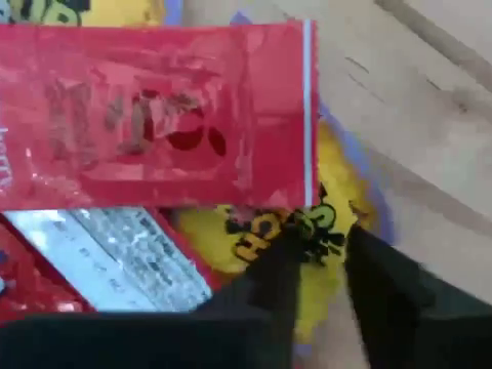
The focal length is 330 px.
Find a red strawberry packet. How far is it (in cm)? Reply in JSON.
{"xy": [146, 117], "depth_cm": 8.1}
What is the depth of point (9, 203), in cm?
8.2
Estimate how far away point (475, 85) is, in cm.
11.6
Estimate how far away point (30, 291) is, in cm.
9.5
